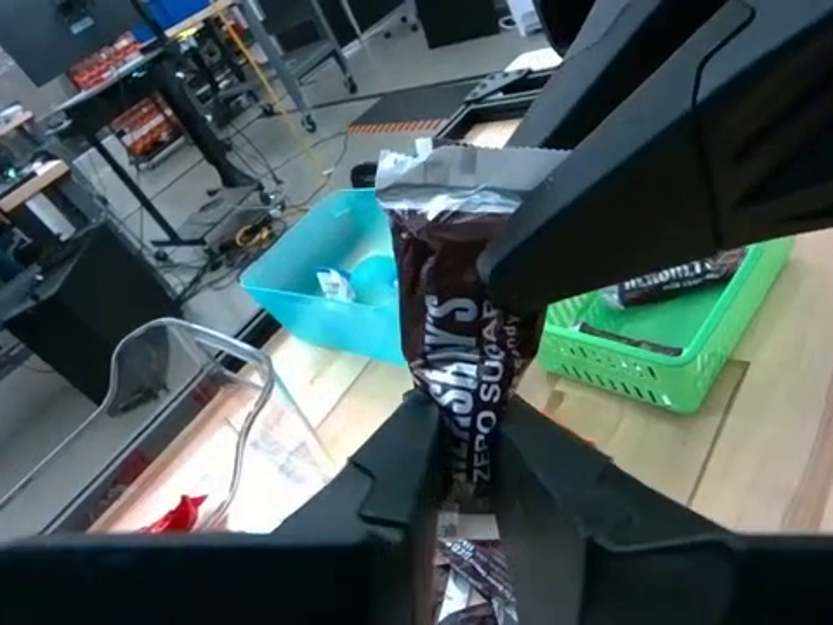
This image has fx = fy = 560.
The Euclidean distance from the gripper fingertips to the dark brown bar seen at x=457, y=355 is 19 mm.
